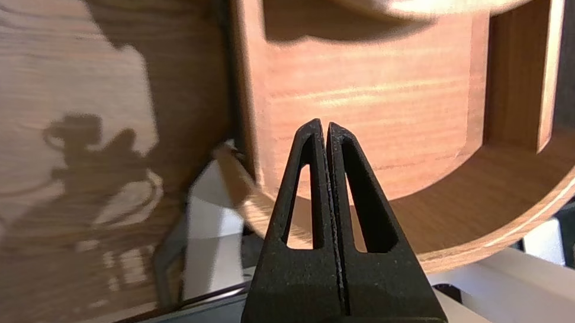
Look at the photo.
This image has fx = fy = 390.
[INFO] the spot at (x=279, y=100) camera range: 13.3 in
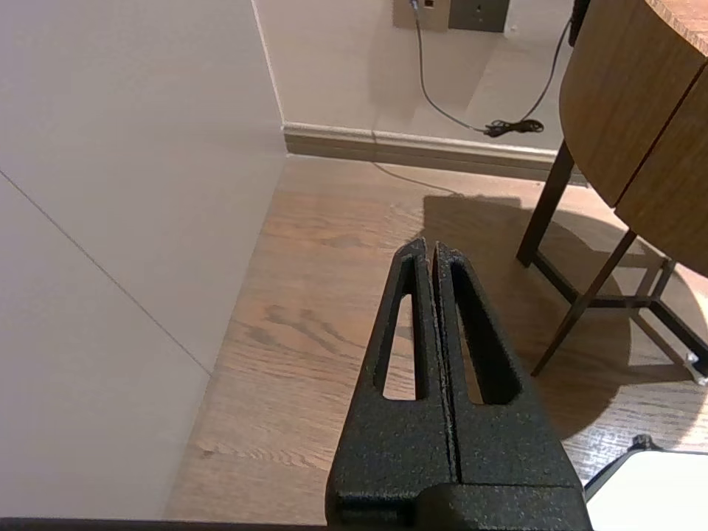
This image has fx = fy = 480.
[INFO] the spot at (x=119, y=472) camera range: 24.2 in
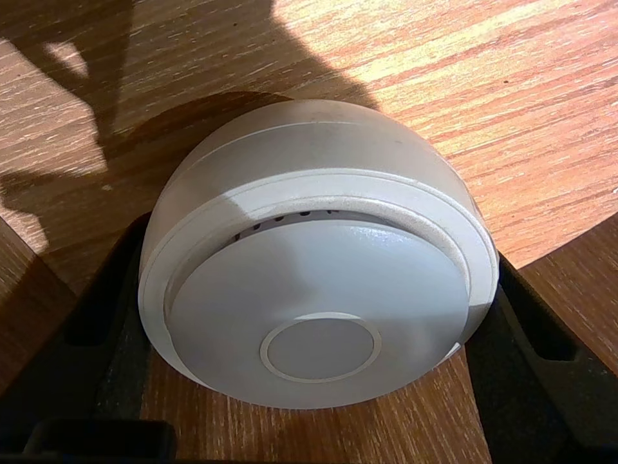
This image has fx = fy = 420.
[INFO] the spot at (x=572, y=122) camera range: 5.9 in
